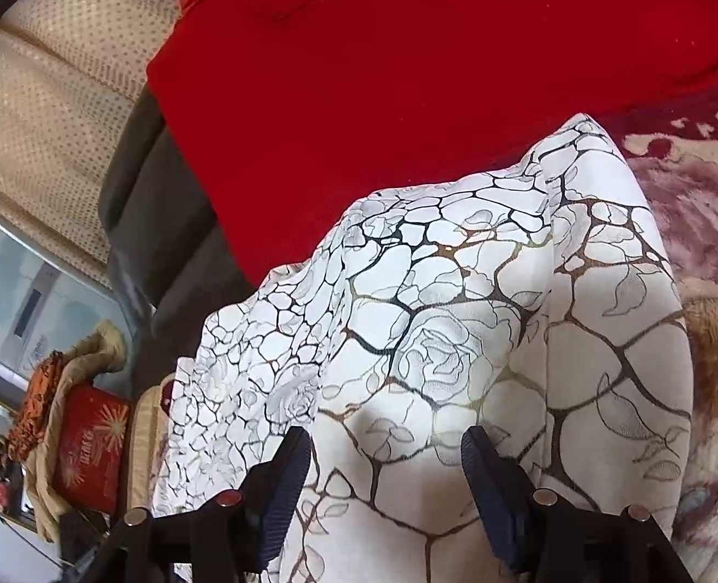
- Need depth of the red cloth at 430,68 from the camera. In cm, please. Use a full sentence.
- The depth of the red cloth at 430,68 is 26.0 cm.
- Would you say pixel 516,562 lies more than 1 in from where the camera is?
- Yes.
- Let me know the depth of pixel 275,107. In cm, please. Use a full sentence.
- In this image, the depth of pixel 275,107 is roughly 34.0 cm.
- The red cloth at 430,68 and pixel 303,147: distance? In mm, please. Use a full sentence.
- The 3D distance between the red cloth at 430,68 and pixel 303,147 comes to 157 mm.
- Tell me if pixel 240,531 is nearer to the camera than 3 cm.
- No.
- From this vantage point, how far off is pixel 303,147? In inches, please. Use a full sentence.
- The range from the camera to pixel 303,147 is 13.5 in.
